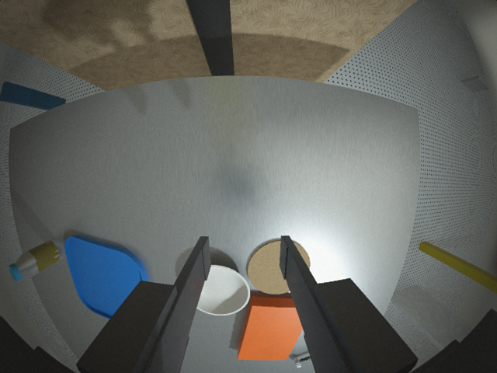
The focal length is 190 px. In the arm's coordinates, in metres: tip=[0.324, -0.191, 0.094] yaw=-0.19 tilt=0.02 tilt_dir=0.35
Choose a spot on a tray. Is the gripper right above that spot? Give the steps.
Tray: at (102, 273)
Where the gripper would land: (242, 208)
Error right in the image ≈ -0.258 m
Error up in the image ≈ -0.129 m
Image right, in the arm's axes = (cos(yaw), sin(yaw)) = (cos(-0.19), sin(-0.19)) = (0.982, -0.189)
Image up, in the arm's axes = (-sin(yaw), cos(yaw)) = (0.189, 0.982)
Move = error right × image right + error up × image up = -0.258 × (0.982, -0.189) + (-0.129) × (0.189, 0.982) = (-0.278, -0.078) m
New position = tip + move = (0.324, -0.191) + (-0.278, -0.078) = (0.046, -0.269) m
Distance to move = √((-0.278)² + (-0.078)²) = 0.289 m
Lined up (within 0.02 m)? 0.289 ≥ 0.02, so no
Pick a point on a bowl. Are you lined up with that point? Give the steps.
Bowl: at (224, 292)
Where the gripper would land: (242, 208)
Error right in the image ≈ -0.031 m
Error up in the image ≈ -0.134 m
Image right, in the arm's axes = (cos(yaw), sin(yaw)) = (cos(-0.19), sin(-0.19)) = (0.982, -0.189)
Image up, in the arm's axes = (-sin(yaw), cos(yaw)) = (0.189, 0.982)
Move = error right × image right + error up × image up = -0.031 × (0.982, -0.189) + (-0.134) × (0.189, 0.982) = (-0.056, -0.126) m
New position = tip + move = (0.324, -0.191) + (-0.056, -0.126) = (0.268, -0.317) m
Distance to move = √((-0.056)² + (-0.126)²) = 0.138 m
Lined up (within 0.02 m)? 0.138 ≥ 0.02, so no
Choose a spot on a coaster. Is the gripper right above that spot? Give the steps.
Coaster: at (269, 269)
Where the gripper would land: (242, 208)
Error right in the image ≈ 0.038 m
Error up in the image ≈ -0.092 m
Image right, in the arm's axes = (cos(yaw), sin(yaw)) = (cos(-0.19), sin(-0.19)) = (0.982, -0.189)
Image up, in the arm's axes = (-sin(yaw), cos(yaw)) = (0.189, 0.982)
Move = error right × image right + error up × image up = 0.038 × (0.982, -0.189) + (-0.092) × (0.189, 0.982) = (0.020, -0.098) m
New position = tip + move = (0.324, -0.191) + (0.020, -0.098) = (0.344, -0.289) m
Distance to move = √(0.020² + (-0.098)²) = 0.100 m
Lined up (within 0.02 m)? 0.100 ≥ 0.02, so no
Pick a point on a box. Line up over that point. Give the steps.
Box: at (269, 329)
Where the gripper would land: (242, 208)
Error right in the image ≈ 0.040 m
Error up in the image ≈ -0.205 m
Image right, in the arm's axes = (cos(yaw), sin(yaw)) = (cos(-0.19), sin(-0.19)) = (0.982, -0.189)
Image up, in the arm's axes = (-sin(yaw), cos(yaw)) = (0.189, 0.982)
Move = error right × image right + error up × image up = 0.040 × (0.982, -0.189) + (-0.205) × (0.189, 0.982) = (0.001, -0.209) m
New position = tip + move = (0.324, -0.191) + (0.001, -0.209) = (0.325, -0.400) m
Distance to move = √(0.001² + (-0.209)²) = 0.209 m
Lined up before moving (within 0.02 m)? 0.209 ≥ 0.02, so no
